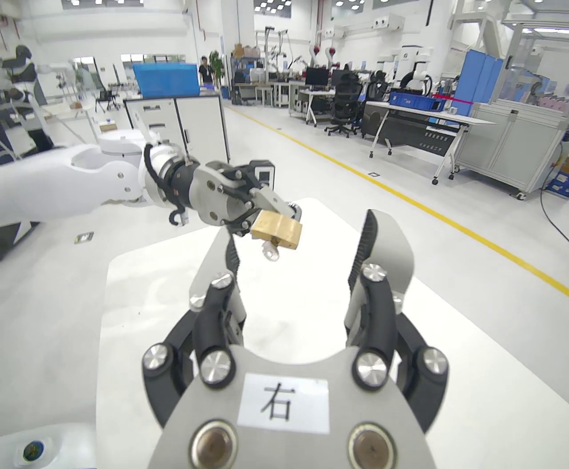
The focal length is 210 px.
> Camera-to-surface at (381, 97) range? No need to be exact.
about 13 feet
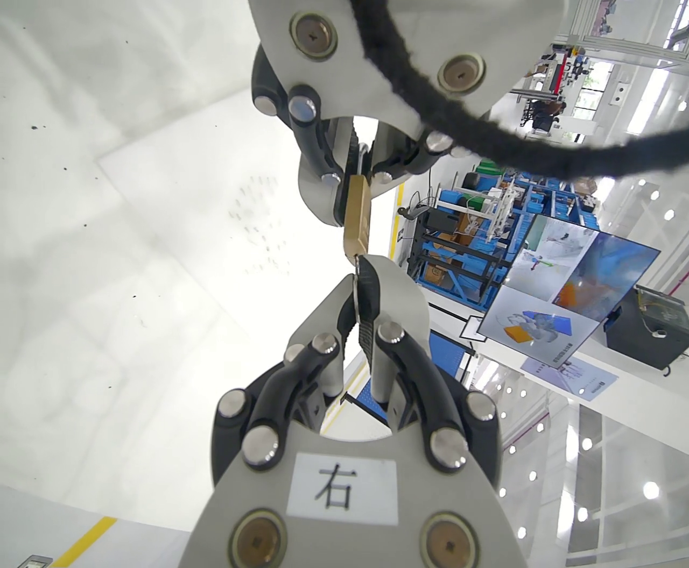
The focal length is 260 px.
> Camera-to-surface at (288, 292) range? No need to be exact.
about 1 foot
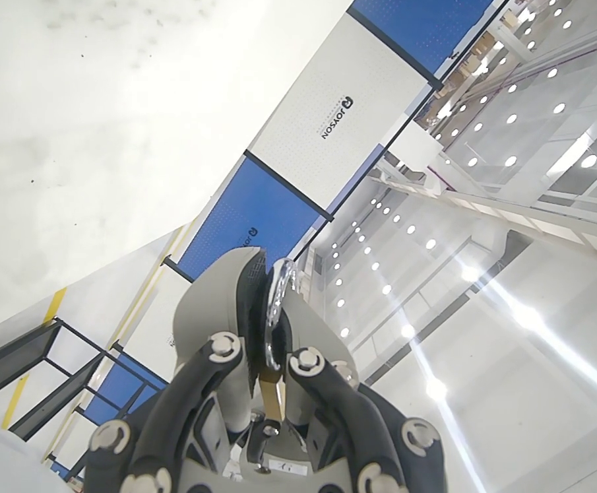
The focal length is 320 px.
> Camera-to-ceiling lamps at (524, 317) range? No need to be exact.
about 24 feet
